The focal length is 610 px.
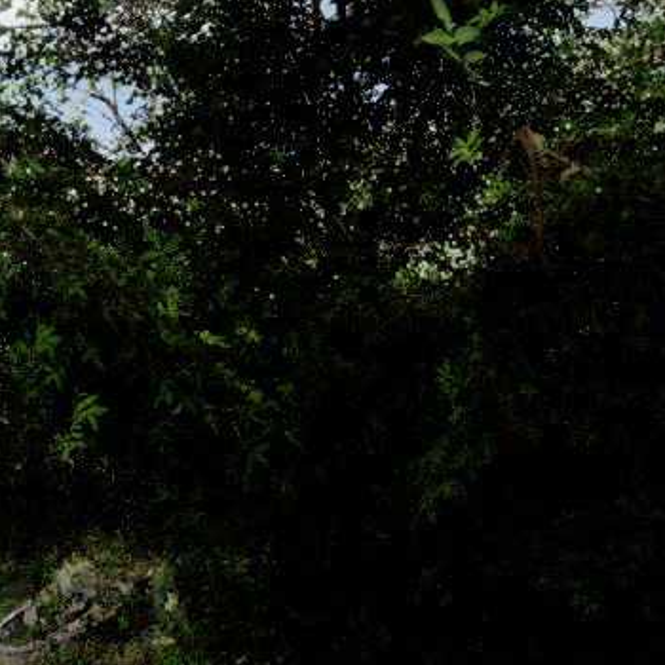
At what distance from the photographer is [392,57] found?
4.46 m

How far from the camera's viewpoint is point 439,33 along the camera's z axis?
46.6 inches

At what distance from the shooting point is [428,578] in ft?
9.04

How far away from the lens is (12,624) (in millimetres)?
20544

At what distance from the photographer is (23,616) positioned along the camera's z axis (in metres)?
20.9

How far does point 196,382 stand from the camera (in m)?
1.63

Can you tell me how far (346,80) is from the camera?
16.3 feet
